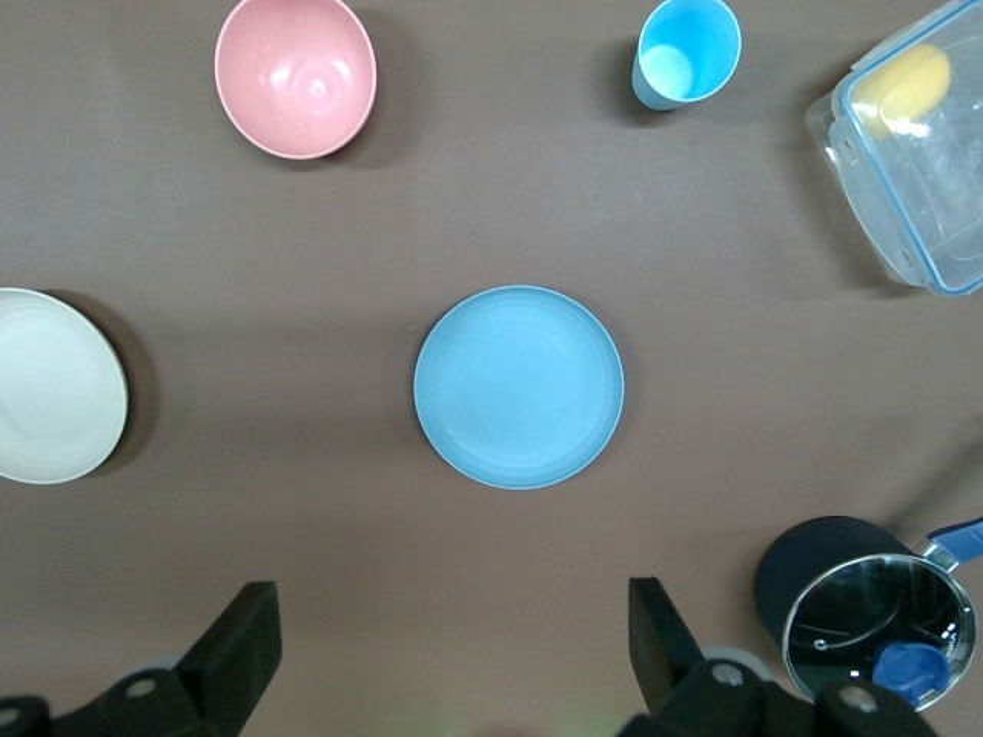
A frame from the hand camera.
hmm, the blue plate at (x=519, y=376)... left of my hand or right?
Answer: Right
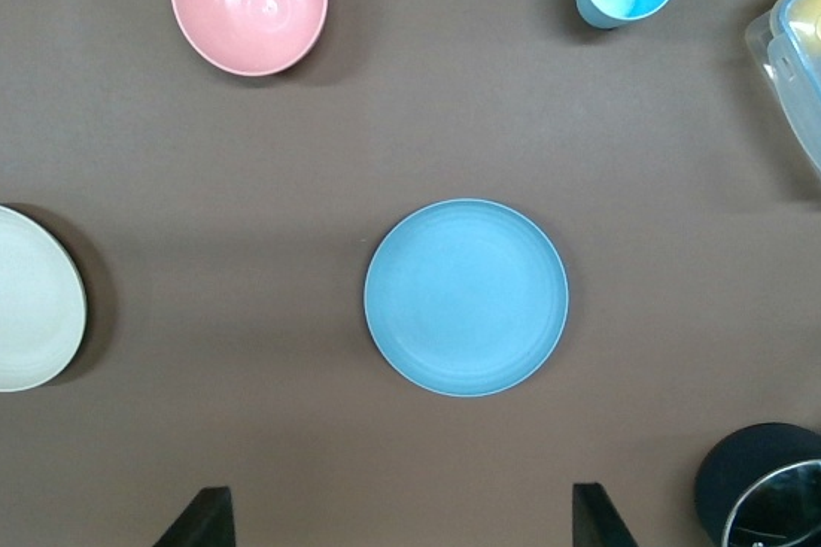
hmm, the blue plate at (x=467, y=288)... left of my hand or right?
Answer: Right
